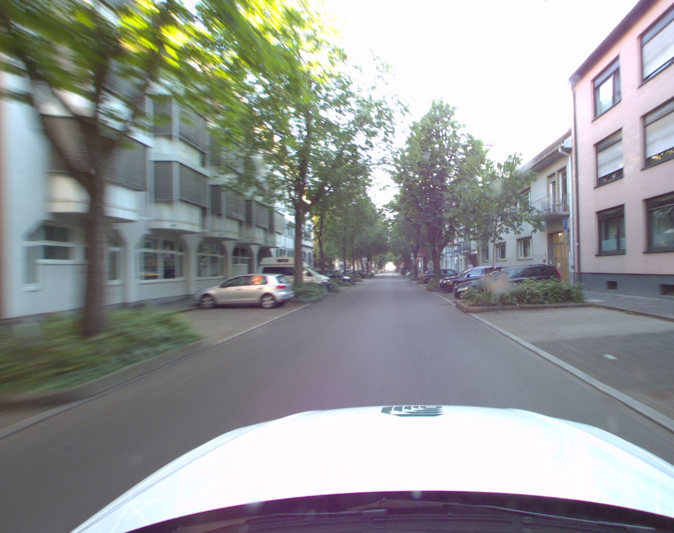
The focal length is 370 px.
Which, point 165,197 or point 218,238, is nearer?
point 165,197

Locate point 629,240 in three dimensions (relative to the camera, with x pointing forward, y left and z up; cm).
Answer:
(1246, -1122, 100)

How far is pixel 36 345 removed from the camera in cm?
636

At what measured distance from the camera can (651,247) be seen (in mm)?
11514

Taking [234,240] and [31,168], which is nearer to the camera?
[31,168]

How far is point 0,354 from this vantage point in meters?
5.88

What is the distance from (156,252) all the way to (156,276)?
1.13m

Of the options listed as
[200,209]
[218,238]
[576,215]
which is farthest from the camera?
[218,238]

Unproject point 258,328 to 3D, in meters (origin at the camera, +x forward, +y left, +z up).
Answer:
(11.59, 2.14, -1.78)

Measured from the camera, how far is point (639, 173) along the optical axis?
11.8 metres

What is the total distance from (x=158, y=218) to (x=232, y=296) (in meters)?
4.79

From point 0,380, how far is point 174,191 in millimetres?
13250

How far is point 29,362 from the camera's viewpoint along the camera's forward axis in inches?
234

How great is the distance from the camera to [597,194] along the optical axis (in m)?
14.6

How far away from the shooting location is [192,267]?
2186cm

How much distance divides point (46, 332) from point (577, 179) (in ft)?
63.3

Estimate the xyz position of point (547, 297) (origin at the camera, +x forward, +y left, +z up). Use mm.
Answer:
(12207, -7572, -1079)

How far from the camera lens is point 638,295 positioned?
12.1 meters

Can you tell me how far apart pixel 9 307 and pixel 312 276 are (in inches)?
580

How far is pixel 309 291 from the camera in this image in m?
19.9

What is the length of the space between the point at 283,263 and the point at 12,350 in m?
18.8

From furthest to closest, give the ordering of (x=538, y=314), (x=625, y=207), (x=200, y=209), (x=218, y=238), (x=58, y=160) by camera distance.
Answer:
(x=218, y=238)
(x=200, y=209)
(x=625, y=207)
(x=538, y=314)
(x=58, y=160)
